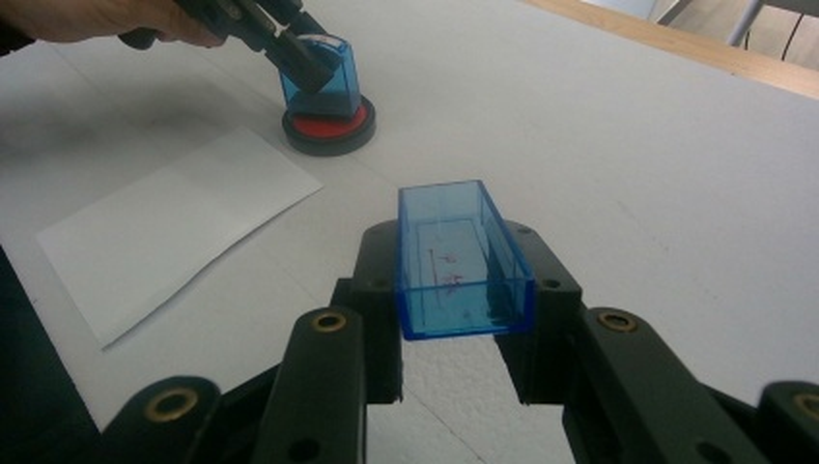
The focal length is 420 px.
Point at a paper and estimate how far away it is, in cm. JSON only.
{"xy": [132, 246], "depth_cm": 25.0}
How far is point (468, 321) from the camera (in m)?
0.077
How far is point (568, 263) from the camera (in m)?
0.236
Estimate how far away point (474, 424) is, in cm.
18.4
